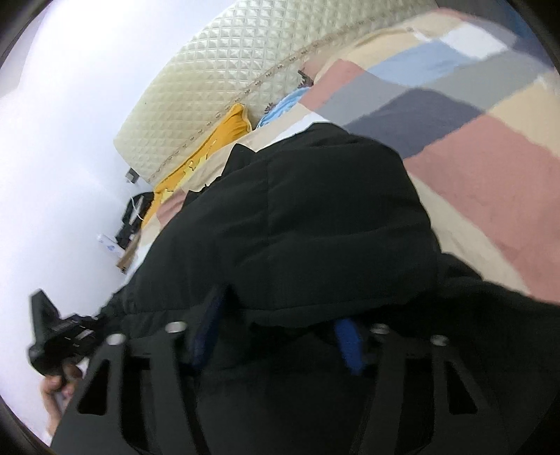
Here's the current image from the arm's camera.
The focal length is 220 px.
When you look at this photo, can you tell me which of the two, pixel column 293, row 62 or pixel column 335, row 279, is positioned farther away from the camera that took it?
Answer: Pixel column 293, row 62 is further.
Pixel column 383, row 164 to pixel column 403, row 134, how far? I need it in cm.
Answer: 16.9 cm or so.
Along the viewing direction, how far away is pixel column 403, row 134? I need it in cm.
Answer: That's 23.0 cm.
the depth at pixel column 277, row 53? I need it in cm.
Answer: I'd say 60.5 cm.
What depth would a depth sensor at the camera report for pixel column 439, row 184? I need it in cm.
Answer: 16.1 cm from the camera.
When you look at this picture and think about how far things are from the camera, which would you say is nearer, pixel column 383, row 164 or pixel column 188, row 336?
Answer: Pixel column 188, row 336 is nearer the lens.
